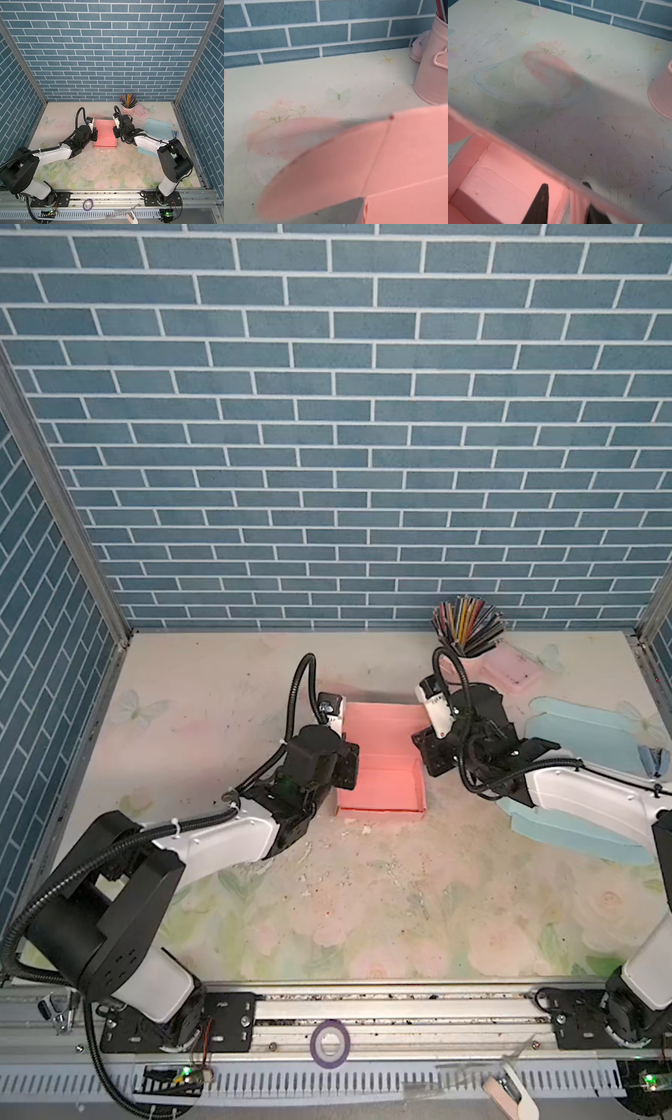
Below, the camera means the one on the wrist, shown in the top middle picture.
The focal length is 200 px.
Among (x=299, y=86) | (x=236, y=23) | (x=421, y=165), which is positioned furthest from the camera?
(x=236, y=23)

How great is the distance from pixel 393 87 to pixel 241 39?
30.3 centimetres

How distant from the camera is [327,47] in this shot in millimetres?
467

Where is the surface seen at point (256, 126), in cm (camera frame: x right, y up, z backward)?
(-11.9, -2.4, -31.5)

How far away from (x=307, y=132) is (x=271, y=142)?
2.04 inches

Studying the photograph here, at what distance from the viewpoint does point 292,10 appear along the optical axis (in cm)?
40.7

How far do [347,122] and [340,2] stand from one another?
23.1 cm

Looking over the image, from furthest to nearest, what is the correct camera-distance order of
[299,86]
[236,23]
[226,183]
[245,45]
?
1. [245,45]
2. [236,23]
3. [299,86]
4. [226,183]

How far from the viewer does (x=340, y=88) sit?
14.62 inches

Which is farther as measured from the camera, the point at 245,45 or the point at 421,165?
the point at 245,45

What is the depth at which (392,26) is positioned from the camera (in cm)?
46.4

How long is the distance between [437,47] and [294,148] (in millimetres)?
247

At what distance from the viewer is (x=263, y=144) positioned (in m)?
0.292

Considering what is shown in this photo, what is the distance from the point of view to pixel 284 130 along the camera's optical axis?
0.309m

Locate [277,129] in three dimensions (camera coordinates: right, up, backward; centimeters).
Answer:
(-8.6, -2.8, -31.0)

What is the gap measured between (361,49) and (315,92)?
0.602ft

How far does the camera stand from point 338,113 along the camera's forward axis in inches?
13.00

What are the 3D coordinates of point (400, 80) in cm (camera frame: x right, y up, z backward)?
(12.5, 5.4, -38.5)

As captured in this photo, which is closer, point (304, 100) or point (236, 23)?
point (304, 100)

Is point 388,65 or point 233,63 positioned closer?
point 388,65

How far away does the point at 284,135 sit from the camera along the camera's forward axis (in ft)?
0.993

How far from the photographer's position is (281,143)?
0.956 feet

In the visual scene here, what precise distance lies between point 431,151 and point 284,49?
1.411 ft
